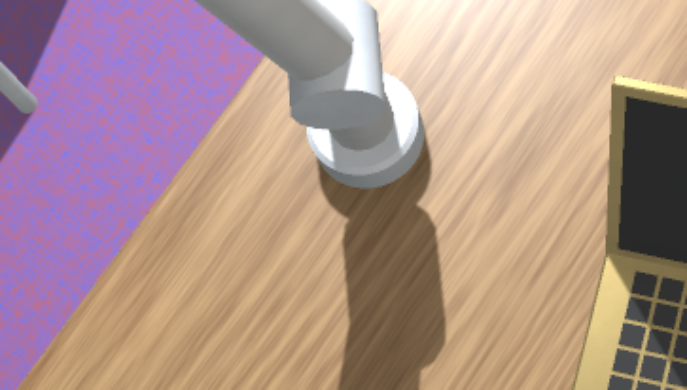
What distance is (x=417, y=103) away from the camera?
114.3 cm

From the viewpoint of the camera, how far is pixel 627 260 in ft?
3.463

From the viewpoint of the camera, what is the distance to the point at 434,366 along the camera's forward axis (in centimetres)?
107.0

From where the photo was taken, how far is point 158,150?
2.195 metres
